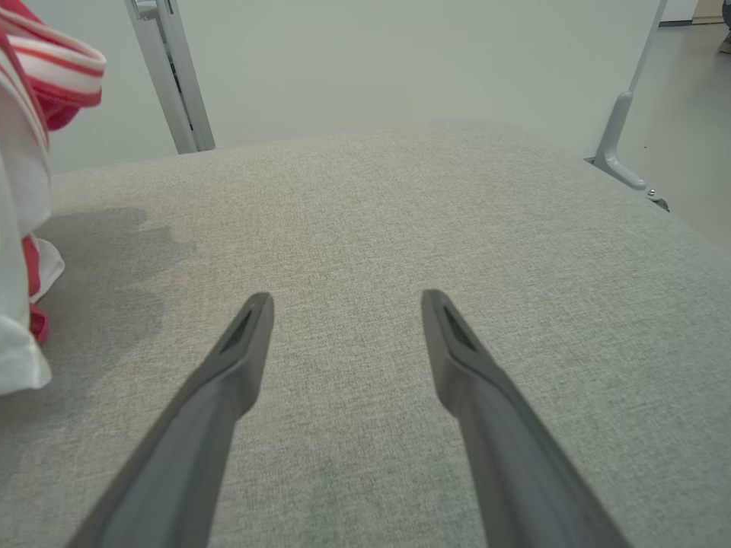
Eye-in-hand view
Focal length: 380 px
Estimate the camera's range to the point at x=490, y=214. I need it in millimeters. 283 mm
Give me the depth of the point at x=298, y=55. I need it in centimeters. 66.2 cm
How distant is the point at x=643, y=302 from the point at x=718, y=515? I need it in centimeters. 11.1 cm
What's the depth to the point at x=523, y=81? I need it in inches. 32.3 in
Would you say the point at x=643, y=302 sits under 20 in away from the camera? Yes
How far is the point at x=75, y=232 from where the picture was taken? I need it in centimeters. 26.1 cm
